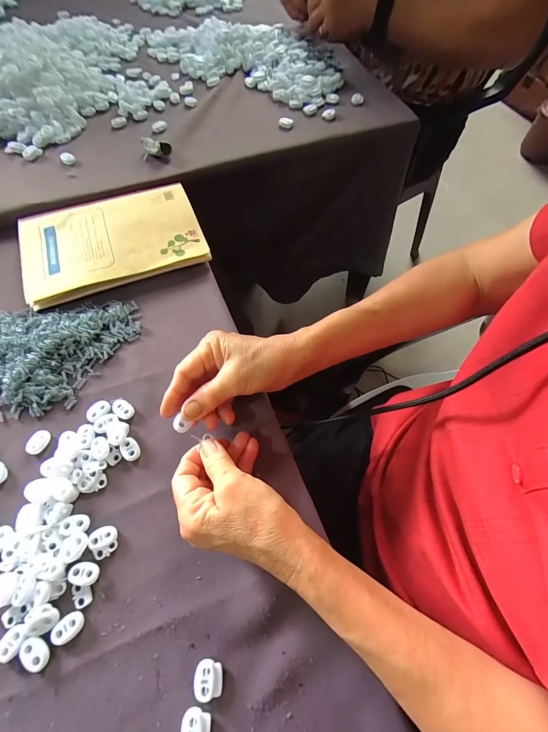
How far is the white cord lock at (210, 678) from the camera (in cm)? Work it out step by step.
Edges: (207, 658), (207, 703)
Actual span ≈ 3.2 cm
Span in pixels = 703 − 658 = 45 px
Focal length ≈ 320 px
Distance = focal length × actual span / span in pixels = 320 × 3.2 / 45 = 22.8 cm
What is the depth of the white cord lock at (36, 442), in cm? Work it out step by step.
Edges: (48, 431), (28, 454)
Actual span ≈ 2.8 cm
Span in pixels = √((48 − 28)² + (454 − 431)²) = 30 px
Distance = focal length × actual span / span in pixels = 320 × 2.8 / 30 = 29.9 cm
